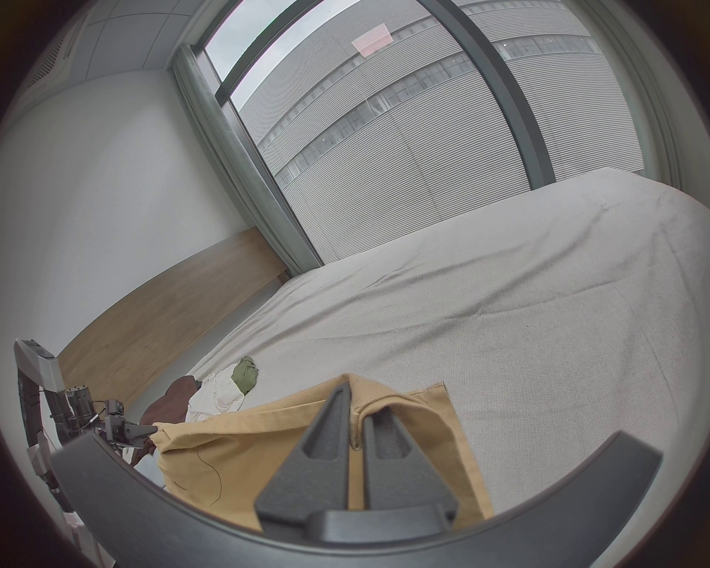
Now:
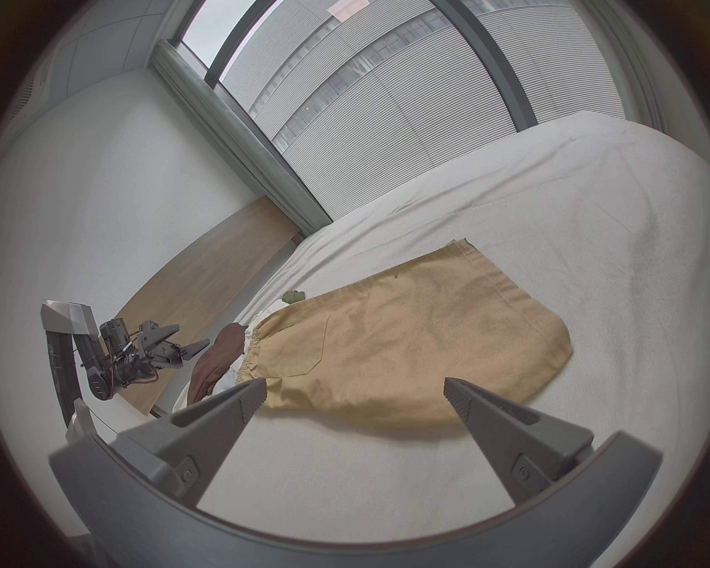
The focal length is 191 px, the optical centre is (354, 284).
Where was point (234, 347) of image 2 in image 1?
[178, 411]
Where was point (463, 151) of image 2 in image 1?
[470, 206]
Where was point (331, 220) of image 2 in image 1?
[321, 262]
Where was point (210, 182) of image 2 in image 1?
[201, 204]
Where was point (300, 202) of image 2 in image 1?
[289, 240]
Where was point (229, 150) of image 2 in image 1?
[226, 173]
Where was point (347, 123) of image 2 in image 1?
[349, 163]
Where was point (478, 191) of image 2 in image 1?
[490, 283]
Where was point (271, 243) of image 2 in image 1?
[253, 280]
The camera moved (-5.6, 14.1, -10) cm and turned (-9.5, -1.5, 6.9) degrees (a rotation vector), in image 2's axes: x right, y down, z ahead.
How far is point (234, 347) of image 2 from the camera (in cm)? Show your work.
Match in image 1: (178, 411)
Lens distortion: too large to triangulate
Depth ≈ 50.3 cm
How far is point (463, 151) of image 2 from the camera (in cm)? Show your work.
Match in image 1: (470, 206)
Lens distortion: too large to triangulate
Depth ≈ 82.6 cm
